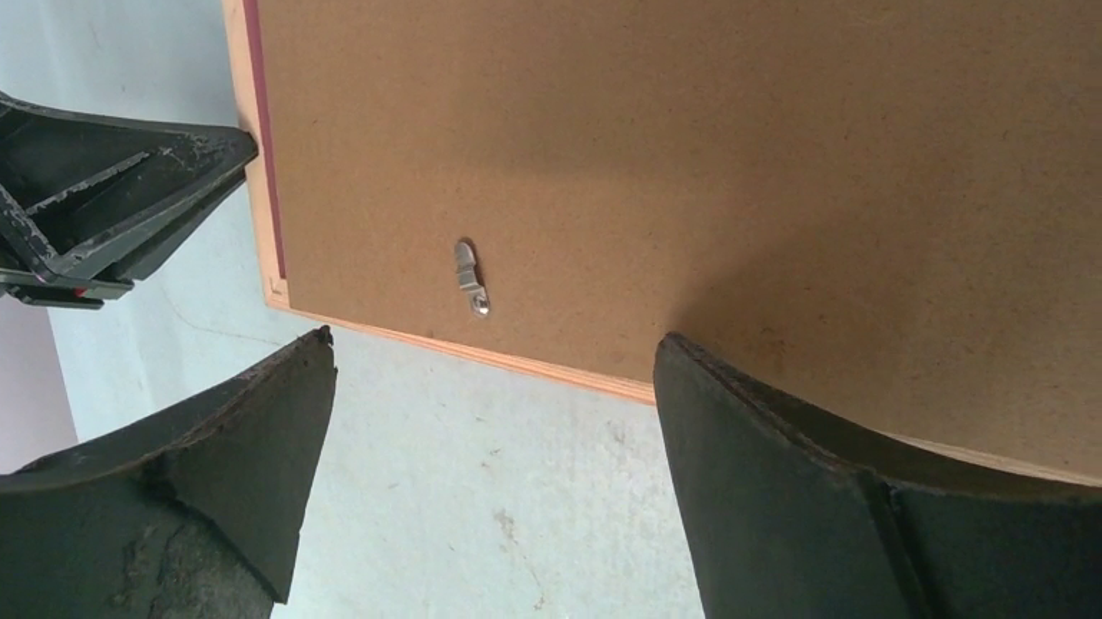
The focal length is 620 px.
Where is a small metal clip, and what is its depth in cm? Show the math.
Position in the image: (466, 260)
Edge pixels: (458, 240), (481, 317)
Size in pixels = √((481 − 458)² + (317 − 240)²) = 80 px
Real size ≈ 2.5 cm
Distance from the camera = focal length × real size ÷ size in pixels = 620 × 2.5 ÷ 80 = 19.4 cm
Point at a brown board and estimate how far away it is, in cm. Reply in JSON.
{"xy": [745, 132], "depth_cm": 13.3}
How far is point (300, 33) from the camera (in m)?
0.219
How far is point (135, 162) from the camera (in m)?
0.236
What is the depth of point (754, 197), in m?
0.134
